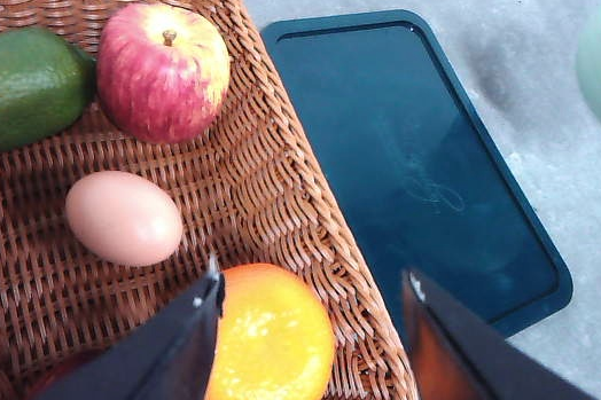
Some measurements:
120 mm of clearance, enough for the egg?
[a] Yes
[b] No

[a] Yes

